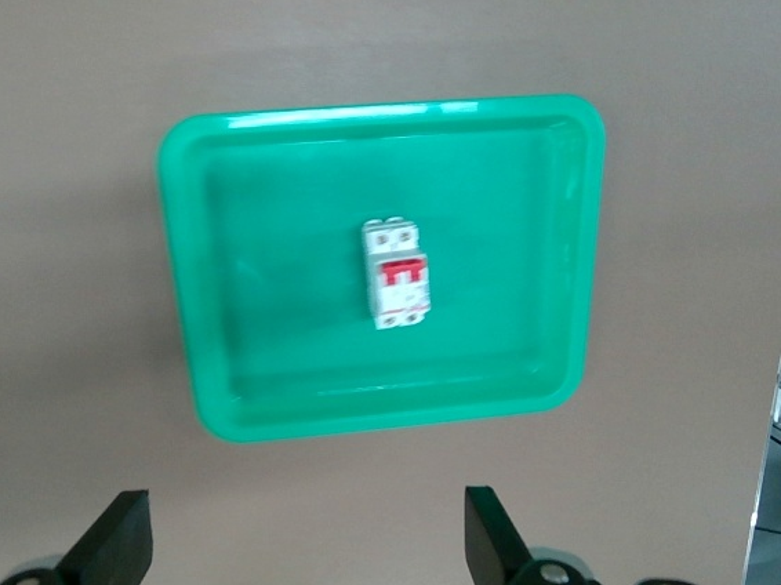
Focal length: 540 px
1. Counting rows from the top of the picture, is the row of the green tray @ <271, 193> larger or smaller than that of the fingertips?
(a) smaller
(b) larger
a
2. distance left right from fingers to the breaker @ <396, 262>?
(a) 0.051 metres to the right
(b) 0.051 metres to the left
a
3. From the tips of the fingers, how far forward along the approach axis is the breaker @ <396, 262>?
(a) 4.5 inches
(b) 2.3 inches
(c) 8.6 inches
c
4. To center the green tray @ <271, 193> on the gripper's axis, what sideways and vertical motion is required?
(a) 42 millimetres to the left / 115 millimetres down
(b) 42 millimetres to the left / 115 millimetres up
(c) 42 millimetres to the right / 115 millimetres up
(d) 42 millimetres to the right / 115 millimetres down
b
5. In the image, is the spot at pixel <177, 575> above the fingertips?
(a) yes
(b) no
b
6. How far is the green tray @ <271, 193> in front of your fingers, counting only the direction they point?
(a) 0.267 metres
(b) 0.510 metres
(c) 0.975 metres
a
